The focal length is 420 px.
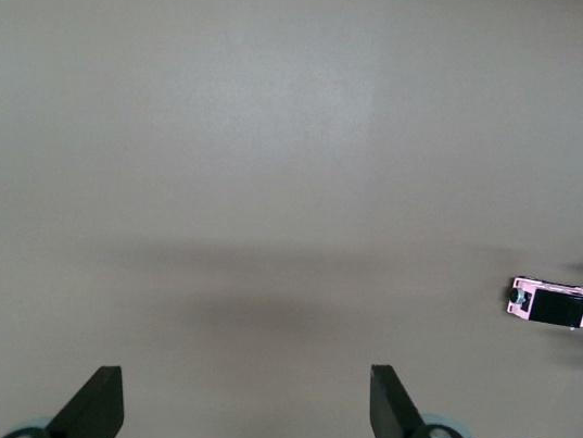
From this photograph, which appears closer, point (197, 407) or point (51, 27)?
point (51, 27)

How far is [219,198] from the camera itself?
556mm

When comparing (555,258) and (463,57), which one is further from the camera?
(555,258)

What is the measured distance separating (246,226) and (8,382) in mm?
408

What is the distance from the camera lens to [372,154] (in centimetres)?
55.7

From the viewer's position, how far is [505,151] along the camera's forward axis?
0.564m

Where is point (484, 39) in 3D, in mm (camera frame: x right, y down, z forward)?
(247, -229, 543)

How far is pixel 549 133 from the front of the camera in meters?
0.563

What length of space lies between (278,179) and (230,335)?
22.4 cm

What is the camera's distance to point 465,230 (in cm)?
57.6

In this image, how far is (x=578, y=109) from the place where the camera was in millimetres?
560

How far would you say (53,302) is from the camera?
0.565 meters

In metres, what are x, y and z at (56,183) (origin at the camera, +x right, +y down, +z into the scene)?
(-0.313, -0.048, 0.544)

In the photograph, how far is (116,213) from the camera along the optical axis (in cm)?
55.3

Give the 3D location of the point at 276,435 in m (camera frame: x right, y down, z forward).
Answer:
(-0.022, 0.311, 0.604)

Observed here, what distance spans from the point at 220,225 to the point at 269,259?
0.262 ft

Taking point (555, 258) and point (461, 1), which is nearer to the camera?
point (461, 1)

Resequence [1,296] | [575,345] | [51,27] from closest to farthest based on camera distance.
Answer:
[51,27]
[1,296]
[575,345]

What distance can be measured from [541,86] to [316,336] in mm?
444

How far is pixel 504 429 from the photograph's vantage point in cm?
61.8

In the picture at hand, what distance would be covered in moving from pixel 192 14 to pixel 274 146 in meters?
0.195

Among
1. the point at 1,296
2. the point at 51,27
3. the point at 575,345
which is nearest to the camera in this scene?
the point at 51,27

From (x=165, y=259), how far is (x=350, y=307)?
0.260 meters
